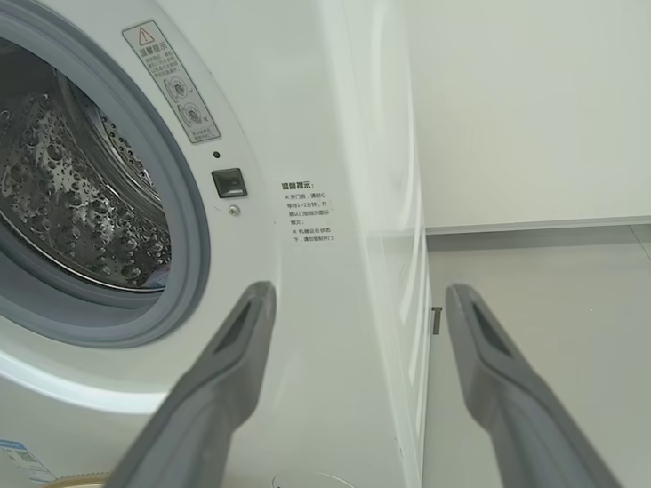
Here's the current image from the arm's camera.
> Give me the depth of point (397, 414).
About 15.7 inches.
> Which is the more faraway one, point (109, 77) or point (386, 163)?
Point (386, 163).
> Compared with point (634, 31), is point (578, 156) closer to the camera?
No.
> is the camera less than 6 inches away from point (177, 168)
No.
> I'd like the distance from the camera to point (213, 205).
About 12.9 inches.
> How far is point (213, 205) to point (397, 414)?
About 9.8 inches.
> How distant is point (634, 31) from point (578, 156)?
About 8.7 inches.
